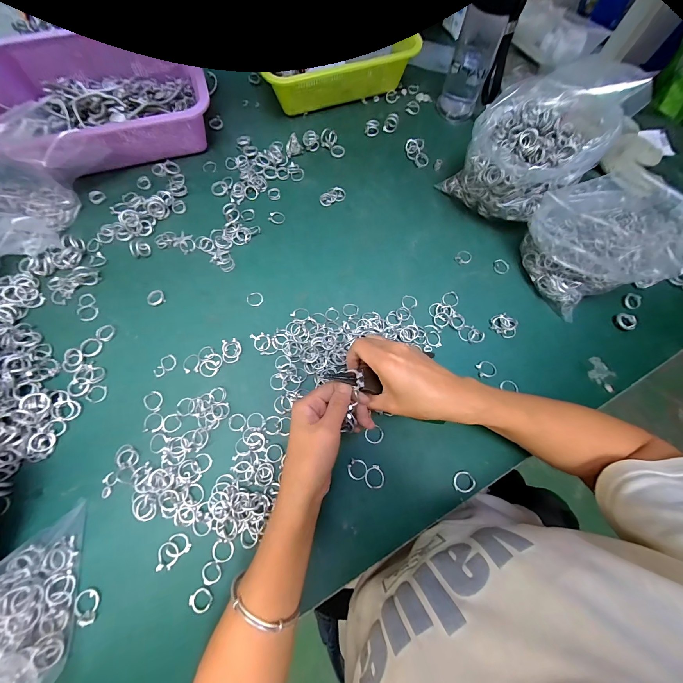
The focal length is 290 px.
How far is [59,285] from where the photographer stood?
0.391 meters

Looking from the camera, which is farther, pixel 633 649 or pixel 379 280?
pixel 379 280

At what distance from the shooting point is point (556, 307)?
15.73 inches

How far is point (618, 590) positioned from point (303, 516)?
0.683 ft

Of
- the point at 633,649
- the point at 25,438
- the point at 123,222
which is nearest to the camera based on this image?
the point at 633,649

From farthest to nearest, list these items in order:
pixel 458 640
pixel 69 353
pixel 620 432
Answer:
pixel 69 353 → pixel 620 432 → pixel 458 640

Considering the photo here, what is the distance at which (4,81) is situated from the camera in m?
0.431

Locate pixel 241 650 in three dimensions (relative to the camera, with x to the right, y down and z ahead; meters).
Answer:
(-0.078, 0.240, 0.225)

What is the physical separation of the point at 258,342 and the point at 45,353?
0.868ft

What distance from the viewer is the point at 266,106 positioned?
510 mm

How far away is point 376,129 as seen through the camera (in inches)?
19.50

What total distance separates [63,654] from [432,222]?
0.654m

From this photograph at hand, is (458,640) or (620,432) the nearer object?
(458,640)

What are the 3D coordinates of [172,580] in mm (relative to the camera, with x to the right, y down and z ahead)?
(-172, 243, 296)

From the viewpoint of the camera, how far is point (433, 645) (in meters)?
0.190

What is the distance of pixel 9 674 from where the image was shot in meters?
0.254

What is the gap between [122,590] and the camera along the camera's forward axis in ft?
0.963

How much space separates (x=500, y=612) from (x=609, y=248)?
406 mm

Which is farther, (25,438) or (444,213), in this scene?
(444,213)

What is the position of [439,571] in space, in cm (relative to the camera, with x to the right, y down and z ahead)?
(7.8, 18.4, 23.1)

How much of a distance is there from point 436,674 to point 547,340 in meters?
0.371

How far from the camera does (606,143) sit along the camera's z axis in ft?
1.071

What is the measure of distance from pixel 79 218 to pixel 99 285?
4.74 inches
